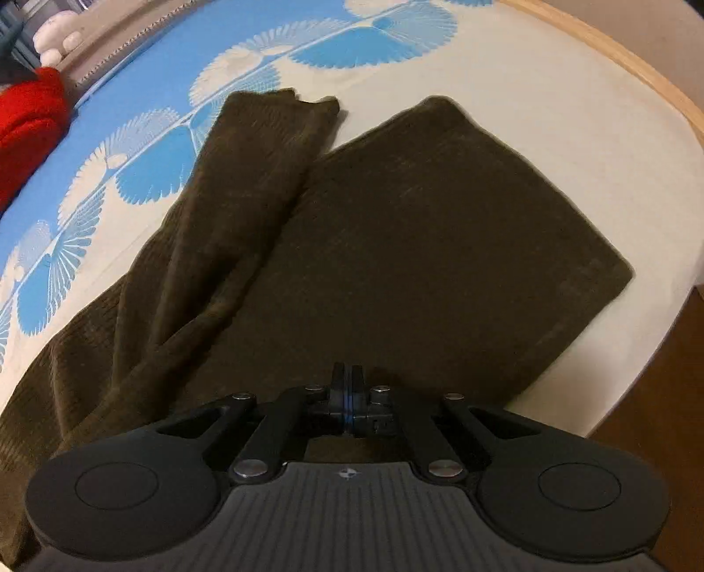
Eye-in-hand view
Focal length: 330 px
Q: Report the point-to-point distance between the spot at [551, 470] and the spot at [320, 21]. Measure in millimeters. A rough figure will do. Digits only.
A: 601
Q: the depth at the spot at [320, 21], in millimeters? A rough figure will do. Digits only.
A: 398
Q: Please determine how far apart the spot at [253, 66] and the spot at [348, 244] are. Measure in millimeters. A rough figure will do. Digits only.
A: 357
